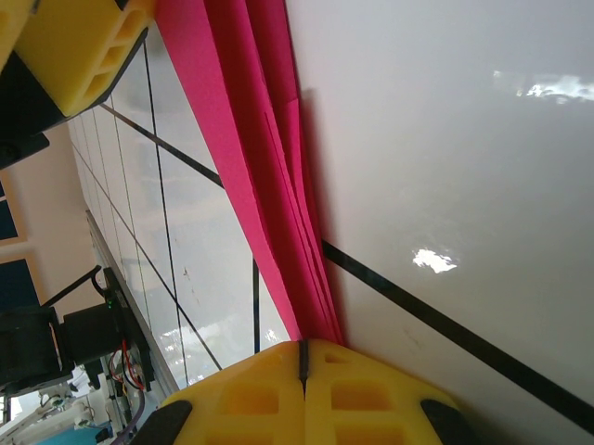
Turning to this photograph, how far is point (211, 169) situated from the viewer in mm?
132

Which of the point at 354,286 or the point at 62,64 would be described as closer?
the point at 354,286

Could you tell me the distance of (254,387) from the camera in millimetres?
70

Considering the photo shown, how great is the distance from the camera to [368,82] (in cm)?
6.5

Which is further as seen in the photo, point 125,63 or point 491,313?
point 125,63

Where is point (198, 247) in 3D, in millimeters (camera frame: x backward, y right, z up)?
(-166, -45, -9)

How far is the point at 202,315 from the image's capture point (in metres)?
0.185

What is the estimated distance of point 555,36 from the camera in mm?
41

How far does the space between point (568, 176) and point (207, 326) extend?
169mm

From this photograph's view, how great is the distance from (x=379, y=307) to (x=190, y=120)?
0.337ft

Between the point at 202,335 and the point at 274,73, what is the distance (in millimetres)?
152

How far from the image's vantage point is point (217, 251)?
0.146 metres

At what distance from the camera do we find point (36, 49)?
10.4cm

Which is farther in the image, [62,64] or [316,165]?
[62,64]

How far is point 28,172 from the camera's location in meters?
0.597

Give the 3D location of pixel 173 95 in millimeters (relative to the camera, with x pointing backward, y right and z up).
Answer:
(-148, -50, 53)

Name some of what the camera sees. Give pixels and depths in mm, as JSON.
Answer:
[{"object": "folded layers", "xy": [232, 139], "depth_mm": 93}]

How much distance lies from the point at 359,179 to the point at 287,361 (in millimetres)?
41
